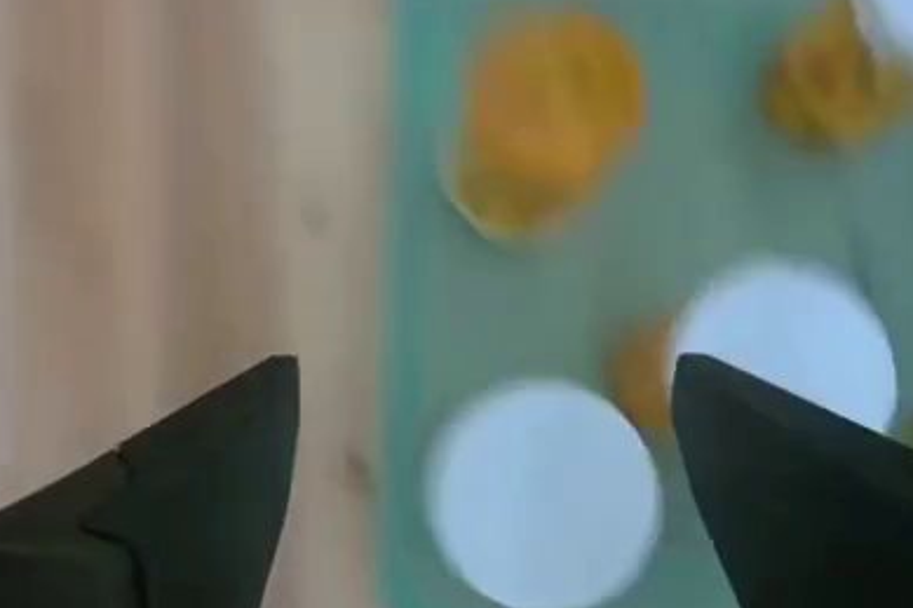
Verify: width of the white cap at (540, 487) > 1 in? Yep
Where along the depth axis is the white cap at (540, 487), counting from the camera? Give it in inches. Tell me briefly. Measured from the camera, the white cap at (540, 487) is 5.9 in away.
